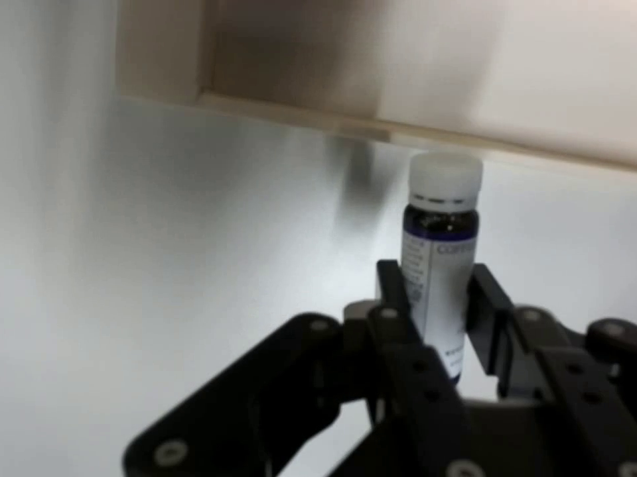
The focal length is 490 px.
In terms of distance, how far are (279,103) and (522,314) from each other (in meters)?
0.154

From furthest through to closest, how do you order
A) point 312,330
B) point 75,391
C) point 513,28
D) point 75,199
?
point 75,391, point 75,199, point 513,28, point 312,330

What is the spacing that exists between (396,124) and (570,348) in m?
0.153

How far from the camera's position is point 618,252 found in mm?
267

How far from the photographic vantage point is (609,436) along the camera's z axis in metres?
0.075

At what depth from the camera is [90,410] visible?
288mm

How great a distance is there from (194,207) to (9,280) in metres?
0.104

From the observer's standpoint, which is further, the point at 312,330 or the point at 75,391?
the point at 75,391

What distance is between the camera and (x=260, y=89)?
23.1cm

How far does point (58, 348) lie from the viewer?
27.5 cm

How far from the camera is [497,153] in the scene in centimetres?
22.6

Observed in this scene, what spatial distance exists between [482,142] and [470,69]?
3.5 centimetres

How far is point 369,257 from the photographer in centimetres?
26.4

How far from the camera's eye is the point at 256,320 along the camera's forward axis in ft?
0.897

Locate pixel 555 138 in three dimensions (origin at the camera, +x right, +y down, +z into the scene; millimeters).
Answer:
(121, -51, 243)

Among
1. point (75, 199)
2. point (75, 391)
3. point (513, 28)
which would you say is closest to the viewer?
point (513, 28)

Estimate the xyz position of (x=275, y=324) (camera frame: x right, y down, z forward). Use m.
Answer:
(-0.024, 0.049, 0.275)

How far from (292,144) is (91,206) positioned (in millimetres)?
105

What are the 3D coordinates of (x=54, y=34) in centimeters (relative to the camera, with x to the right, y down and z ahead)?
(-11.8, -9.1, 22.6)

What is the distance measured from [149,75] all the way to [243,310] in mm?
128

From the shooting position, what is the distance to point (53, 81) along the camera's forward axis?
9.12 inches

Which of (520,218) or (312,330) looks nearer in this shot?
(312,330)
